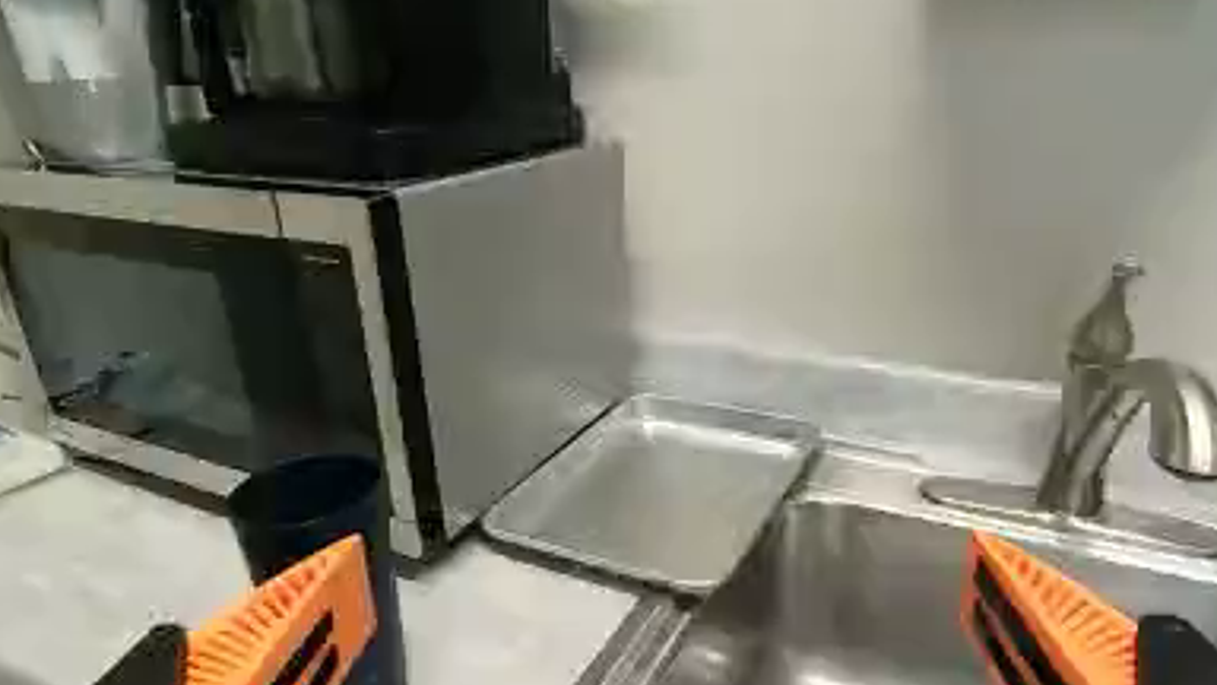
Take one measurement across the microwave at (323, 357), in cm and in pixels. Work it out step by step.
Physical span ≈ 61.2 cm
Edge pixels: (31, 370), (629, 345)
Span in pixels = √((629 − 31)² + (370 − 345)²) = 599 px
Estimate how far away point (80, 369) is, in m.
0.730
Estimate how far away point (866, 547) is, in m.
0.746
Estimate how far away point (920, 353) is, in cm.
82.5
